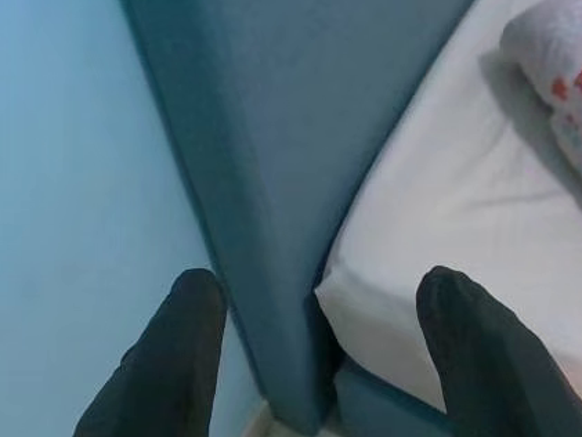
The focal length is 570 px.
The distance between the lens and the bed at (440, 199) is 60.9 cm.
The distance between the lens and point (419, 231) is 58.4 cm.
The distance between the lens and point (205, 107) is 44.0 cm.
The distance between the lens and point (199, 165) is 49.7 cm.
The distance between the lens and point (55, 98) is 37.8 cm.
